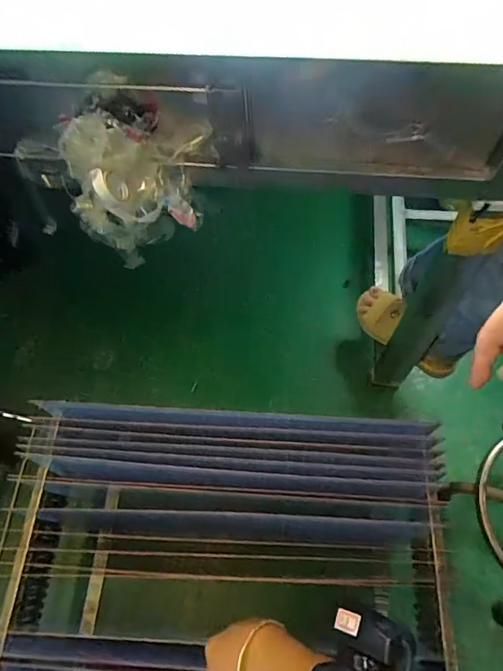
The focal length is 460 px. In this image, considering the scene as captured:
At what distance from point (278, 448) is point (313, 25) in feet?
2.504

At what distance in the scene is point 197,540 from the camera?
1.865 ft

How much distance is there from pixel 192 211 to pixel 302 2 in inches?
22.47

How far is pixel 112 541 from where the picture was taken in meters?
0.568

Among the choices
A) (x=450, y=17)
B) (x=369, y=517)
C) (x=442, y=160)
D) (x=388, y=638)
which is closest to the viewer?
(x=388, y=638)

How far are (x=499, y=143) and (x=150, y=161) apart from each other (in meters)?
0.321

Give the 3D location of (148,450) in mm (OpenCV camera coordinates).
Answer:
(-141, 156, 623)

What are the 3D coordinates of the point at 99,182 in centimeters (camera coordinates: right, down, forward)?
(-14.2, -14.3, 42.7)

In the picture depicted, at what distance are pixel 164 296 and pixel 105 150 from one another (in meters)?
0.636

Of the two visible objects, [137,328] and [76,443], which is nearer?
[76,443]

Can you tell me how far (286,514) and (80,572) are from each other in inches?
10.23

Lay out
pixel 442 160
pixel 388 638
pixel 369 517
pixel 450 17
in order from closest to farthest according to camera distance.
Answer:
pixel 388 638, pixel 442 160, pixel 369 517, pixel 450 17

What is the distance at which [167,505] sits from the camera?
589mm

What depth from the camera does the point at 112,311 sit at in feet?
3.393

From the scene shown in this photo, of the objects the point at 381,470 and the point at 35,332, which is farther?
the point at 35,332

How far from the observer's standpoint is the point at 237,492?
594 millimetres

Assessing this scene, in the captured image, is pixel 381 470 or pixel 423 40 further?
pixel 423 40

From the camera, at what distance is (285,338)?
109.2cm

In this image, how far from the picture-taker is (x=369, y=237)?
3.246 ft

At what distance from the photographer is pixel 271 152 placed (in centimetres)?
45.6

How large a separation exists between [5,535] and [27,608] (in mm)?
170

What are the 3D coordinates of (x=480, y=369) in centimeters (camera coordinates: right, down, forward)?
(17.1, 2.6, 34.2)

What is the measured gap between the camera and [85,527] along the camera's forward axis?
0.574 m
